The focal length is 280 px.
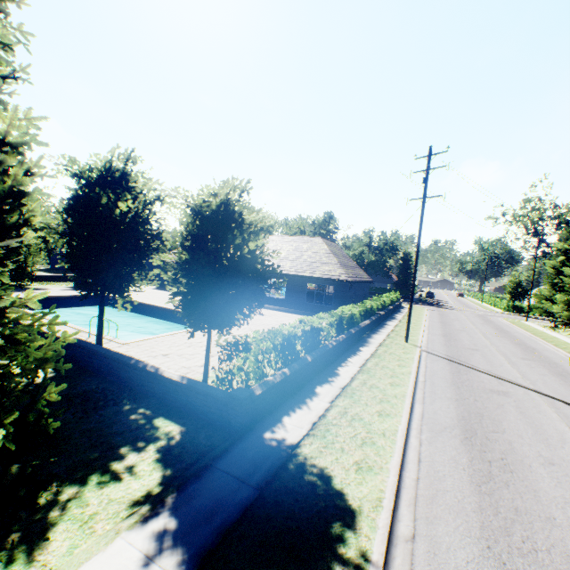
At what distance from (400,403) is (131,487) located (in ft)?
25.0

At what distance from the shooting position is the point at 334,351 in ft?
43.3

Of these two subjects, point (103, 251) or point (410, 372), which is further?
point (410, 372)

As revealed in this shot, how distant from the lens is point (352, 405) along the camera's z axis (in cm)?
860

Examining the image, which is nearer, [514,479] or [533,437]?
[514,479]

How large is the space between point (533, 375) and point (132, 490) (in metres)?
17.2

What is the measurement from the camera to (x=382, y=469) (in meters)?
5.88

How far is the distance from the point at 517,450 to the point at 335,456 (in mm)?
4999

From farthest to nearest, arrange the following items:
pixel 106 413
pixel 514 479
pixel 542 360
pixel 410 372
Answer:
pixel 542 360
pixel 410 372
pixel 106 413
pixel 514 479

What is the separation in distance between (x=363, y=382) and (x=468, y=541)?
19.7 feet

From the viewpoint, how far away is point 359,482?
546cm

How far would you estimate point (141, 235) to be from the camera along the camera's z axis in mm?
10109

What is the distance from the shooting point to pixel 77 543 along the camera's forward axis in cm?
392

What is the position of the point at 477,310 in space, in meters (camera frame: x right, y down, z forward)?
(32.47, 4.28, 48.00)

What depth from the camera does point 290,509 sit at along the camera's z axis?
4684 mm

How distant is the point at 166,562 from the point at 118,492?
5.53 feet

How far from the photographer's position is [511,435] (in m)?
7.94

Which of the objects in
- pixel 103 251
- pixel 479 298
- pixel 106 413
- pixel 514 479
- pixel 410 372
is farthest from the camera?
pixel 479 298

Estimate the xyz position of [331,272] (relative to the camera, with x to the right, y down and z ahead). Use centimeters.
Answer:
(440, -113, 2681)

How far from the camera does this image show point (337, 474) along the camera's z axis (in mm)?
5617

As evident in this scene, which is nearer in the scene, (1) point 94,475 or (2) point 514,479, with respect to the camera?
(1) point 94,475

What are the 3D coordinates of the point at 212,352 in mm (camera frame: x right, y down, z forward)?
(-3219, 2982, 12641)

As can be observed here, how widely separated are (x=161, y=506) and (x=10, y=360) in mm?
3482
